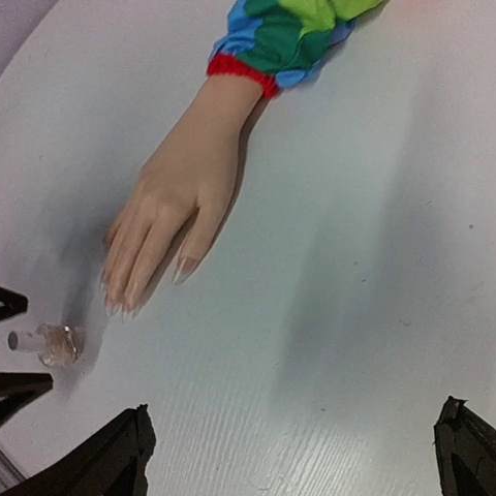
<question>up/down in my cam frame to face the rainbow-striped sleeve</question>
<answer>up</answer>
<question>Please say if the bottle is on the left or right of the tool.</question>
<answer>left</answer>
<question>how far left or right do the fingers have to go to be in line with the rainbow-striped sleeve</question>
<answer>left: 1.6 cm</answer>
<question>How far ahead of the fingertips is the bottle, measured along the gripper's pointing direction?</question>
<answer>around 11.2 cm</answer>
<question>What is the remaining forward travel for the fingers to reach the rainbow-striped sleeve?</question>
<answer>around 21.7 cm</answer>
